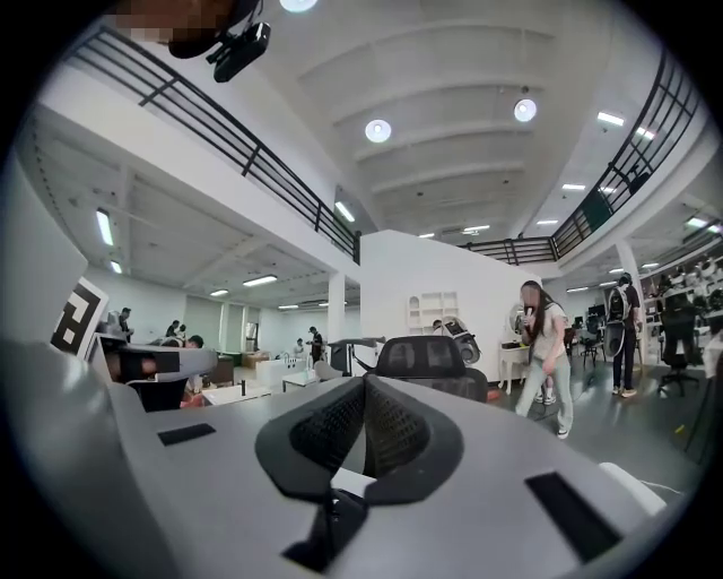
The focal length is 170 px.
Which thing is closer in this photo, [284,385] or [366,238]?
[284,385]

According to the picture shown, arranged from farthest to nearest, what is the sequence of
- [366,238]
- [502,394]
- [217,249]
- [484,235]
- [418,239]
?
[484,235]
[366,238]
[418,239]
[217,249]
[502,394]

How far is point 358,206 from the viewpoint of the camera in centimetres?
527.6

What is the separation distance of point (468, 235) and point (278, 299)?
794.1cm

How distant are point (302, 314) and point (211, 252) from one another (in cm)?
414.5

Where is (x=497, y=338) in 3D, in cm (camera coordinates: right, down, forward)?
(248.5, 87.0, 273.0)

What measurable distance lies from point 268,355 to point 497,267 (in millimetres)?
7089

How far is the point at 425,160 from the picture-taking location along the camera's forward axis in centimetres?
442.3

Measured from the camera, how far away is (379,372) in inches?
27.54

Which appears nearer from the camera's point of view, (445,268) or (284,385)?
(284,385)

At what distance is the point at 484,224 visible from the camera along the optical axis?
5910 mm

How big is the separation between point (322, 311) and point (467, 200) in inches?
267.53

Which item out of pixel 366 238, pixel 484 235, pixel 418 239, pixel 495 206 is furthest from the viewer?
pixel 484 235

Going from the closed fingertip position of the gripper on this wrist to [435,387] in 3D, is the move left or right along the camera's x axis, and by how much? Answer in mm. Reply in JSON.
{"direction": "right", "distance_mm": 283}

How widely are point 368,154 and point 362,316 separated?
187.92 inches

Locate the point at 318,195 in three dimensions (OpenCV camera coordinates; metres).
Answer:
(-1.108, -2.231, 3.521)

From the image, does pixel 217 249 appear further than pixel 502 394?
Yes

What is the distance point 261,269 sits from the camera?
11.854 feet

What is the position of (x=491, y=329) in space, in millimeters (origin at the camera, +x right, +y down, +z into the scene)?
(2390, 702, 2806)

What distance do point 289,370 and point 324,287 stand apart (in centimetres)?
275.5

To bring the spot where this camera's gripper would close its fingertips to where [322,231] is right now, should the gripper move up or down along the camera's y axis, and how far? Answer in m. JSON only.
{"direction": "up", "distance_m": 1.305}

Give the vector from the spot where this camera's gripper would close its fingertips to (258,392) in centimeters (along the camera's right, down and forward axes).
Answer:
(-125.7, 111.4, 152.7)

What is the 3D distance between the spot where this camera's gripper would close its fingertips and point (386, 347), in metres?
0.646

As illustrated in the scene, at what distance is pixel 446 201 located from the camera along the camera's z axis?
554.0 centimetres

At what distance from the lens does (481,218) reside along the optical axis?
5703 mm

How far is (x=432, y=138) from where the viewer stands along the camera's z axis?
12.285 feet

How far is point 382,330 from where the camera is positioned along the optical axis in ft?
11.872
